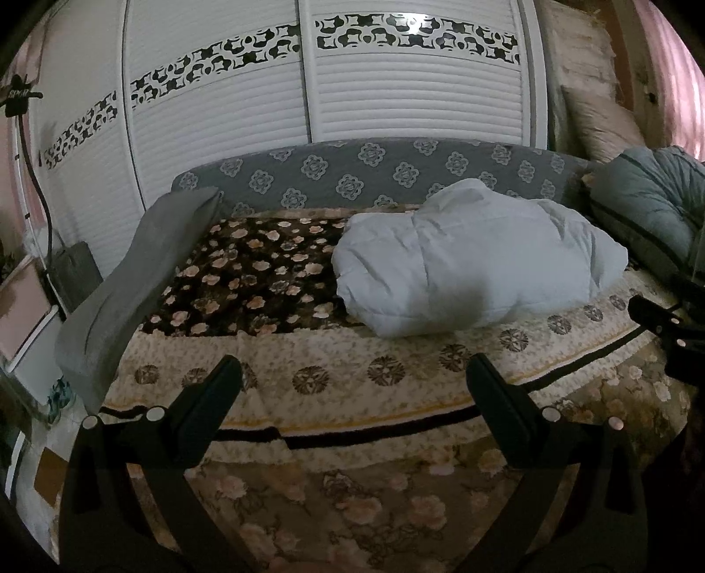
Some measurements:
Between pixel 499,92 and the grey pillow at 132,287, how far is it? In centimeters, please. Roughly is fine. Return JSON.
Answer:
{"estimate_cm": 146}
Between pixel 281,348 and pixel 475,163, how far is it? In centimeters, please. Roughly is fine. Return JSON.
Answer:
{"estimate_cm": 82}
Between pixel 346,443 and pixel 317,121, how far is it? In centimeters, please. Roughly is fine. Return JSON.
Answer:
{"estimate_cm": 105}
